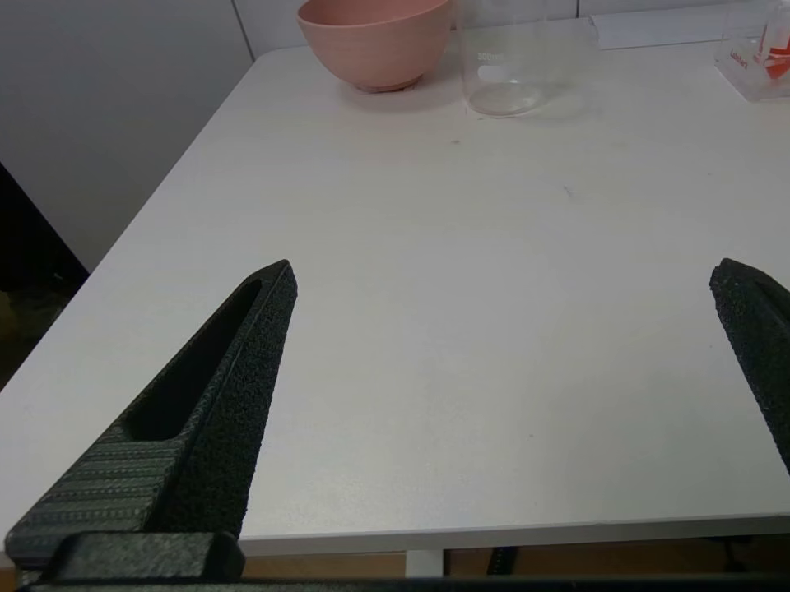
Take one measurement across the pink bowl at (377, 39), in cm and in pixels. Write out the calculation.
Real span ≈ 12.2 cm
Edge pixels: (310, 46), (444, 46)
Apparent span = 444 - 310 = 134 px
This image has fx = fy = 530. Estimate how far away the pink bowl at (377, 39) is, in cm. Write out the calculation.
Distance = focal length * real span / apparent span = 530 * 12.2 / 134 = 48.3 cm
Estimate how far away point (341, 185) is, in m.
0.397
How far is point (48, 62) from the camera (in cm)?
66.0
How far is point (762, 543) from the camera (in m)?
0.205
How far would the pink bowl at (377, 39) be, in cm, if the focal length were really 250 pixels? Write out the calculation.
Distance = focal length * real span / apparent span = 250 * 12.2 / 134 = 22.8 cm
